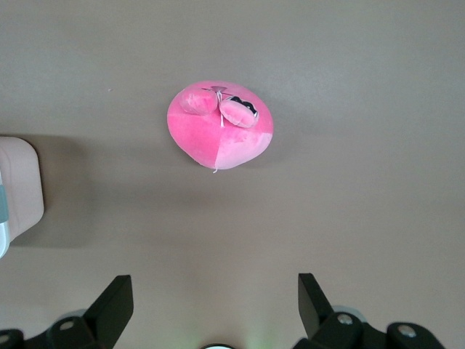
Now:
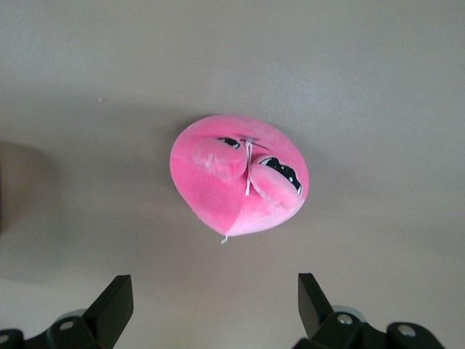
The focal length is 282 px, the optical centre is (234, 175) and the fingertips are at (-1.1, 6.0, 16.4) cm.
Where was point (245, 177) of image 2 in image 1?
[218, 114]
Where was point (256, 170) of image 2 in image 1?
[223, 104]
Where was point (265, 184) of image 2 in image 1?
[229, 109]
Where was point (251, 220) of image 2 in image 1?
[229, 146]
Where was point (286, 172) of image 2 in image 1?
[245, 103]
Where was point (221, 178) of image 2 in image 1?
[202, 117]
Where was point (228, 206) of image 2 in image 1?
[211, 137]
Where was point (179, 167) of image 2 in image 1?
[173, 121]
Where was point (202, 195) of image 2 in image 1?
[192, 135]
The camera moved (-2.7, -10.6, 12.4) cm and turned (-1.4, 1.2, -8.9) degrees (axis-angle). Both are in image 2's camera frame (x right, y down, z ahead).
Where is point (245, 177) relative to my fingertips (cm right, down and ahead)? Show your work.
In image 1: (218, 114)
Lens distortion: small
Corrected for the turn = (218, 114) rotated by (1.4, -1.2, 8.9) degrees = (222, 104)
Disparity in y = 104 − 177 = -73 px
Pixels from centre = 104 − 175 = -71 px
Depth = (focal length × move down − pixels from centre × move ahead) ÷ disparity = (282 × (-10.6) − (-71) × 12.4) ÷ (-73) = (-2989.2 − (-880.4)) ÷ (-73) = -2108.8 ÷ (-73) = 28.9 cm
Right of the camera = (x − centre x) × depth ÷ focal length = (245 − 234) × 28.9 ÷ 282 = 1.1 cm
Down from the camera = (y − centre y) × depth ÷ focal length = (177 − 175) × 28.9 ÷ 282 = 0.2 cm
Offset = (right, down, depth) − fingertips = (1.1, 0.2, 28.9) − (-1.1, 6.0, 16.4) = (2.2, -5.8, 12.5) cm
Between the fingers? no
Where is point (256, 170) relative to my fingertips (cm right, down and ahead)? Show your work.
In image 1: (223, 104)
Lens distortion: small
Corrected for the turn = (223, 104) rotated by (1.4, -1.2, 8.9) degrees = (229, 95)
Disparity in y = 95 − 170 = -75 px
Pixels from centre = 95 − 175 = -80 px
Depth = (focal length × move down − pixels from centre × move ahead) ÷ disparity = (282 × (-10.6) − (-80) × 12.4) ÷ (-75) = (-2989.2 − (-992)) ÷ (-75) = -1997.2 ÷ (-75) = 26.6 cm
Right of the camera = (x − centre x) × depth ÷ focal length = (256 − 234) × 26.6 ÷ 282 = 2.1 cm
Down from the camera = (y − centre y) × depth ÷ focal length = (170 − 175) × 26.6 ÷ 282 = -0.5 cm
Offset = (right, down, depth) − fingertips = (2.1, -0.5, 26.6) − (-1.1, 6.0, 16.4) = (3.2, -6.5, 10.2) cm
Between the fingers? no
